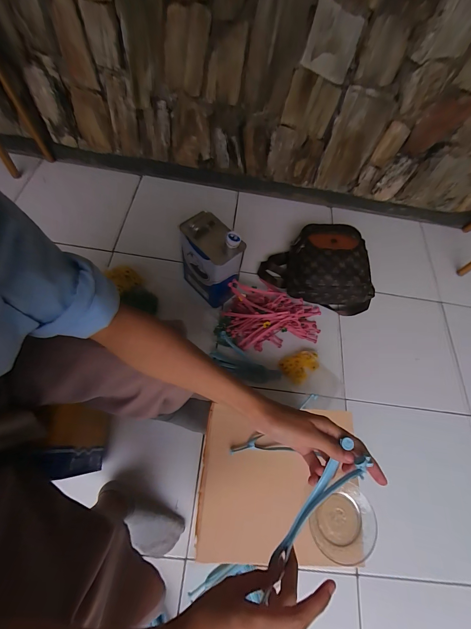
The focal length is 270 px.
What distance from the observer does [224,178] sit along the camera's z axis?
1056mm

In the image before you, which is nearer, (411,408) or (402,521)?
(402,521)

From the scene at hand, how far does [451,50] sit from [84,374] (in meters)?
1.114

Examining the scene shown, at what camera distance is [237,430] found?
0.508m

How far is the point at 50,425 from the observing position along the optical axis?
1.516 feet

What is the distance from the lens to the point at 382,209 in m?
1.094

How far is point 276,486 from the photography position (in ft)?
1.568

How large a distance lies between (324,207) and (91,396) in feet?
3.472

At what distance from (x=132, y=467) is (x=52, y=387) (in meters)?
0.371

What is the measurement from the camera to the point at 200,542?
1.401 feet

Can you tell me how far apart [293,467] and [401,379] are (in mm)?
553

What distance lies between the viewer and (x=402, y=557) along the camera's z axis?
662 millimetres

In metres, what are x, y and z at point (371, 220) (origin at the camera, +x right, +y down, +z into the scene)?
(0.553, -0.383, 1.117)

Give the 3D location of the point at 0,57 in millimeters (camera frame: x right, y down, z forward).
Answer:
(-675, -735, 785)

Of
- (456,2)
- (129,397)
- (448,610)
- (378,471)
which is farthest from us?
(448,610)

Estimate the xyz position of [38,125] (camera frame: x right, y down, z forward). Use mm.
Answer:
(-673, -646, 936)

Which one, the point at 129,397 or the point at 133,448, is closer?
the point at 129,397

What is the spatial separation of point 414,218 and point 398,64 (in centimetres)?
54.2

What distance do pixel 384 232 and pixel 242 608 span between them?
3.996ft

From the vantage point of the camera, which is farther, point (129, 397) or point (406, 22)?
point (406, 22)

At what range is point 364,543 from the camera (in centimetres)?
44.6

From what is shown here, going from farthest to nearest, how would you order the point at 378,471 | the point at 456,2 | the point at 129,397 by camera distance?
the point at 456,2, the point at 129,397, the point at 378,471

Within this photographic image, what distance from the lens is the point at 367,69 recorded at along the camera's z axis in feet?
2.444
